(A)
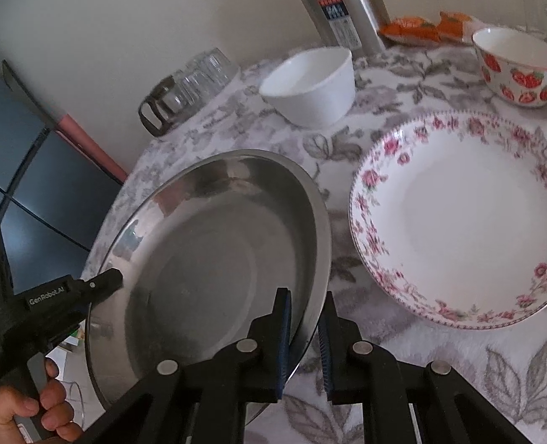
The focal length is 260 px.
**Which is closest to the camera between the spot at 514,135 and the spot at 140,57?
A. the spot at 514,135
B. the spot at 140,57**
A.

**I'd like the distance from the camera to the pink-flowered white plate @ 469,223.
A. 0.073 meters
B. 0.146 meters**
B.

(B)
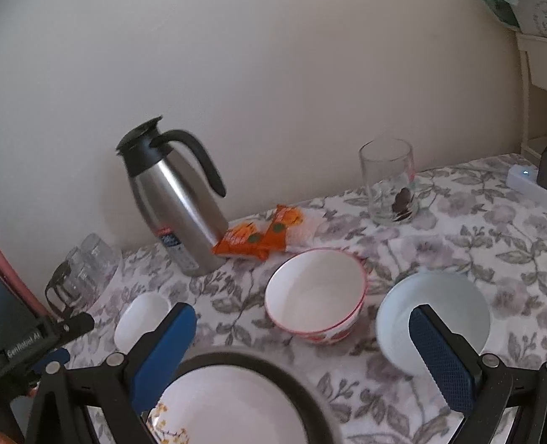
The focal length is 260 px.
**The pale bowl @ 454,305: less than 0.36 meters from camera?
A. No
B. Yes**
B.

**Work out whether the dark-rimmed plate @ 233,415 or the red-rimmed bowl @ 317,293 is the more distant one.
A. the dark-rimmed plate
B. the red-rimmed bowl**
B.

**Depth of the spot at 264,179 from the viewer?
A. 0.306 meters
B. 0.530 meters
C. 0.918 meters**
B.

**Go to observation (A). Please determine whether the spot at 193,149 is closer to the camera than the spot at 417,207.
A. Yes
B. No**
B.

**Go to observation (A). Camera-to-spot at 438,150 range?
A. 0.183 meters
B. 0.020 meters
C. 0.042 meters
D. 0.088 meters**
A.

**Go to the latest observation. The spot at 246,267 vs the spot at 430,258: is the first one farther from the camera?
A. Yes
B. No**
A.

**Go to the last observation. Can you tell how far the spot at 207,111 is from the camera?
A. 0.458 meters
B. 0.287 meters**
A.

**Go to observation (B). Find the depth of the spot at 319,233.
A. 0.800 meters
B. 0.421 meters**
B.

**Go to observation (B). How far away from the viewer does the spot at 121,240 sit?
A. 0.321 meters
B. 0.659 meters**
B.

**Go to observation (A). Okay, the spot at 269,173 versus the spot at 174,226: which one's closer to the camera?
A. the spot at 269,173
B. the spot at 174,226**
A.

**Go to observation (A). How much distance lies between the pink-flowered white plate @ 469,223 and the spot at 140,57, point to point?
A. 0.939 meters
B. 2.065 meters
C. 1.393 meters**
A.

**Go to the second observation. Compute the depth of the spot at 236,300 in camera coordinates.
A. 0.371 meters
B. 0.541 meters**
A.

